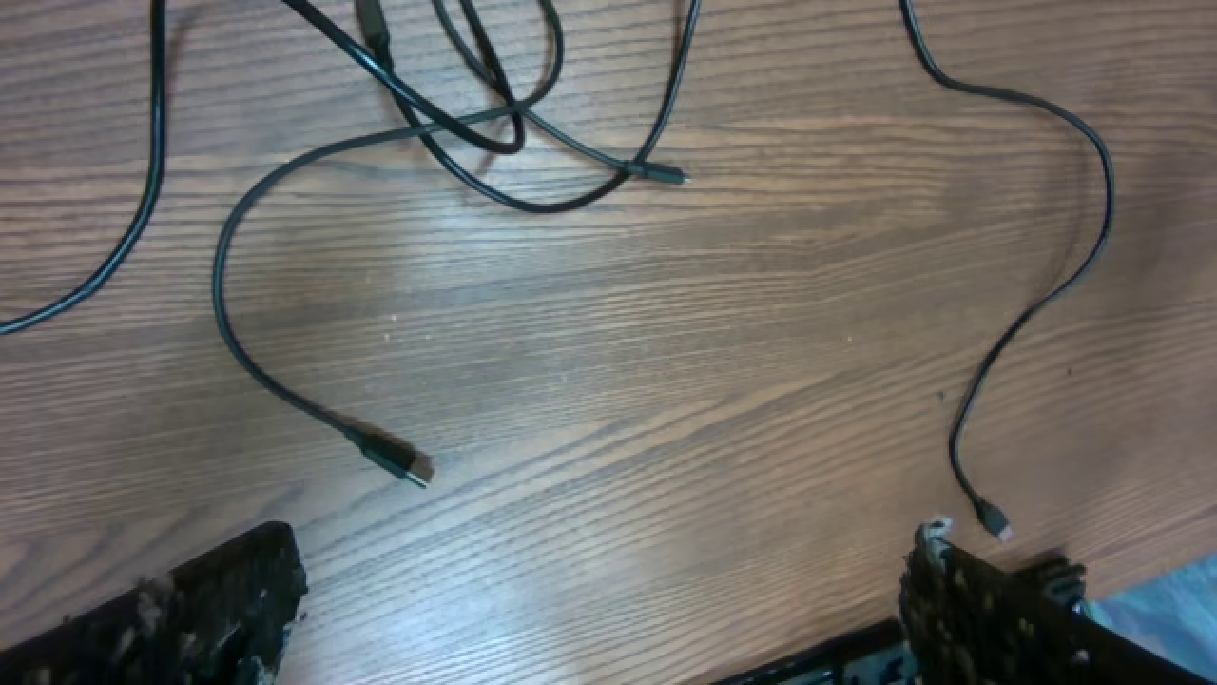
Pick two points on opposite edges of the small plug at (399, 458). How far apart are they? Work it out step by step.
Physical size ≈ 4.2 cm
Endpoints: (359, 438), (432, 475)
Apparent size = sqrt((432 - 359)^2 + (475 - 438)^2) = 82 px
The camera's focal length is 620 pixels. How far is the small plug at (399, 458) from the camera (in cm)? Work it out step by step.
Depth = focal length * physical size / apparent size = 620 * 4.2 / 82 = 31.8 cm
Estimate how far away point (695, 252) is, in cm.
36.5
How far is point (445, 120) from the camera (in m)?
0.288
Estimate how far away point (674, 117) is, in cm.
34.6
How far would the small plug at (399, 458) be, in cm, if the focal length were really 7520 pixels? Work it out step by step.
Depth = focal length * physical size / apparent size = 7520 * 4.2 / 82 = 385.2 cm
